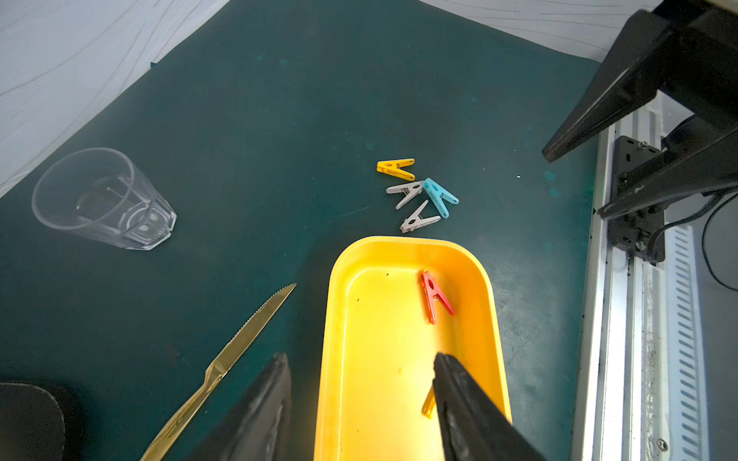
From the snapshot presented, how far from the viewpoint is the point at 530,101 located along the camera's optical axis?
1.512ft

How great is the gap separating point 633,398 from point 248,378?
43.5cm

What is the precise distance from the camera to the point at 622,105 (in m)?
0.167

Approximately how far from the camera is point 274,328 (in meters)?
0.289

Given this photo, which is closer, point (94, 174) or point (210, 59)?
point (94, 174)

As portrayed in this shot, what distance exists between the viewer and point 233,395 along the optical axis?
26.3 centimetres

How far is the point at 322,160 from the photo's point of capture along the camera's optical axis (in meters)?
0.373

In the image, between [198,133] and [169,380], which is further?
[198,133]

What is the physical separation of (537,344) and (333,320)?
251mm

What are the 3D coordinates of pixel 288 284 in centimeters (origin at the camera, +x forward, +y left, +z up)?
(30.7, 9.1, -6.6)

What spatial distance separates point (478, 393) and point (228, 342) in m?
0.281

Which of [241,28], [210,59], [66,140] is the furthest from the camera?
[241,28]

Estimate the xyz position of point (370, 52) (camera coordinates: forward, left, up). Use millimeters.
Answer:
(465, -9, 292)

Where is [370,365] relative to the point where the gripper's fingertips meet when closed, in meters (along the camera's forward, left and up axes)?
(0.187, -0.005, -0.093)

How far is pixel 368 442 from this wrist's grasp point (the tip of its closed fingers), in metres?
0.222

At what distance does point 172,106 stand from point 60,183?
189mm

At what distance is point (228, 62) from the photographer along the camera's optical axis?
424 millimetres

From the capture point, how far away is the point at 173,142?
1.185 ft

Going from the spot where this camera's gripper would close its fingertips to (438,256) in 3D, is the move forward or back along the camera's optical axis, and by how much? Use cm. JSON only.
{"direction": "forward", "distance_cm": 19.6}

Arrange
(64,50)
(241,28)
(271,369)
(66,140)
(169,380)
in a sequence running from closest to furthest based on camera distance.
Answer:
(271,369)
(169,380)
(64,50)
(66,140)
(241,28)

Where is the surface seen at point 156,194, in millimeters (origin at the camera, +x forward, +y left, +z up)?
(288, 233, 32)

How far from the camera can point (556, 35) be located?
50.9 cm

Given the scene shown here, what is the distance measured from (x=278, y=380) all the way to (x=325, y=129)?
1.196 feet

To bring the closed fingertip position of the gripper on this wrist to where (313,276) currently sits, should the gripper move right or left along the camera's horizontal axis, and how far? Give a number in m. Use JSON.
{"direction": "left", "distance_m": 0.063}

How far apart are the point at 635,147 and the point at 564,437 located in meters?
0.438

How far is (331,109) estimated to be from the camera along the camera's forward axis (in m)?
0.409

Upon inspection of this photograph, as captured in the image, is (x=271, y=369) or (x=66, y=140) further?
(x=66, y=140)
